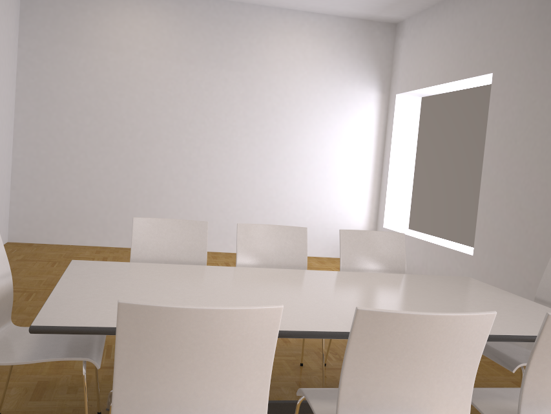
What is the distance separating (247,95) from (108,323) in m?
6.33

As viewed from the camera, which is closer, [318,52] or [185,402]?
[185,402]

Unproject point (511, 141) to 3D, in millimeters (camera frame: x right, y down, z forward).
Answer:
(2311, -644, 5682)

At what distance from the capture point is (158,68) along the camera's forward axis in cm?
772

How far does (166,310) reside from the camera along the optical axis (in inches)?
61.9

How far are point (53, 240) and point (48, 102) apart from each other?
184cm

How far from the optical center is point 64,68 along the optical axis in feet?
24.4

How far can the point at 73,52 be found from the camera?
745cm

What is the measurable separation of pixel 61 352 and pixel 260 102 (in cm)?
612

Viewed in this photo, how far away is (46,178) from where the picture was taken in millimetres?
7522

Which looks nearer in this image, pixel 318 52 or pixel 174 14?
pixel 174 14

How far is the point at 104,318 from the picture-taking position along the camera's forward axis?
208cm

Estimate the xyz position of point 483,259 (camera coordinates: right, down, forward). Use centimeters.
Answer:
(215, 54, 601)

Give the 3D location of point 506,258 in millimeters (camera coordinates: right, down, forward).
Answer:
(2243, 499, 5653)

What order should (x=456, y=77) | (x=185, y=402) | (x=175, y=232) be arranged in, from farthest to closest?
(x=456, y=77)
(x=175, y=232)
(x=185, y=402)

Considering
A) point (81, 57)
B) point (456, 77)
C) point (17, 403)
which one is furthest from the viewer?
point (81, 57)

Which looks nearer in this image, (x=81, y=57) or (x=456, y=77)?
(x=456, y=77)

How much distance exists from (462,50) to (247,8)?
3008 mm

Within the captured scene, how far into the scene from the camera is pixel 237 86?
26.2ft

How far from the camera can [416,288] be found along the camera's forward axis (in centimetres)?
315

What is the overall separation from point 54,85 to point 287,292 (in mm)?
5877

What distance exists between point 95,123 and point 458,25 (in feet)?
15.6

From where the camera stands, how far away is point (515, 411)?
2235mm
